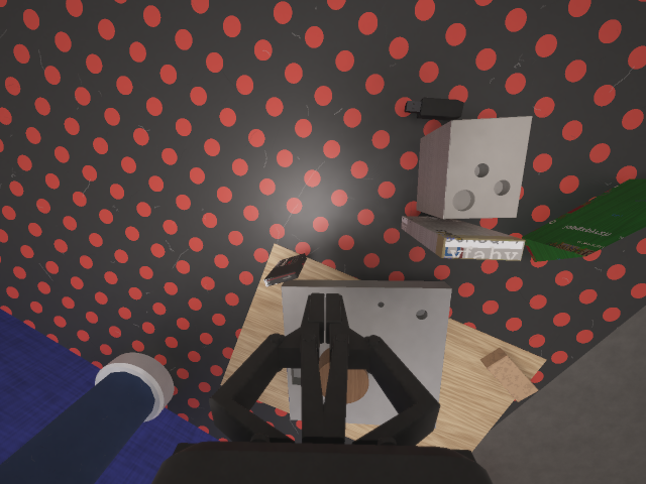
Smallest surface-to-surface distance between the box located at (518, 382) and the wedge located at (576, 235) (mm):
99
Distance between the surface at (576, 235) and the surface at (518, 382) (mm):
166
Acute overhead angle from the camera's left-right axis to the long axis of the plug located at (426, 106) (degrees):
5
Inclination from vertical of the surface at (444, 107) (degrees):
90
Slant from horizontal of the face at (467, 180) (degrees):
0
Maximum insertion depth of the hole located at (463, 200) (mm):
6
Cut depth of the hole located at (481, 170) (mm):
11
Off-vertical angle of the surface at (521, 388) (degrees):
90
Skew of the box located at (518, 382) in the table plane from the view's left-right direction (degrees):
47
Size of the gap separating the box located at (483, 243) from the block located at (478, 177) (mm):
6
